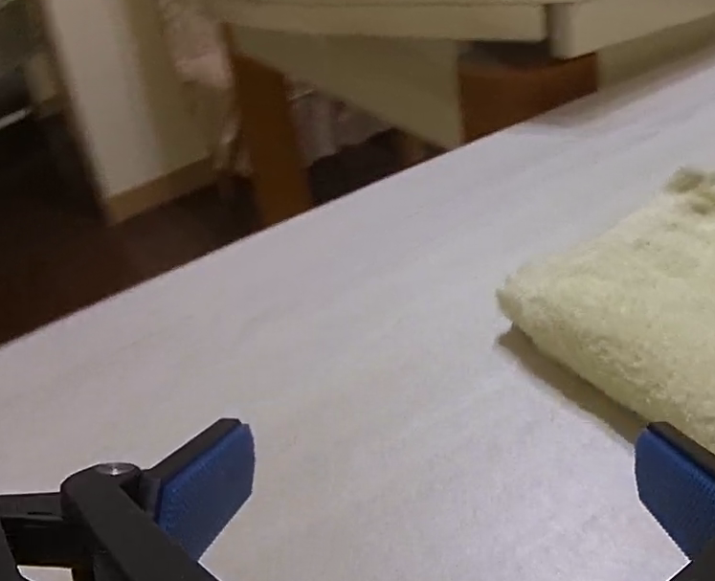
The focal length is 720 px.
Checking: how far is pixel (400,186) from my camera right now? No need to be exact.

Approximately 41 cm.

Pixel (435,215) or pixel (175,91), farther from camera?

Pixel (175,91).

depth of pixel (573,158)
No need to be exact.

Approximately 41 cm.

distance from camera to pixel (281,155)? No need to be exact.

Approximately 115 cm.

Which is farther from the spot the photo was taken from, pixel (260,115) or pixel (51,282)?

Pixel (51,282).

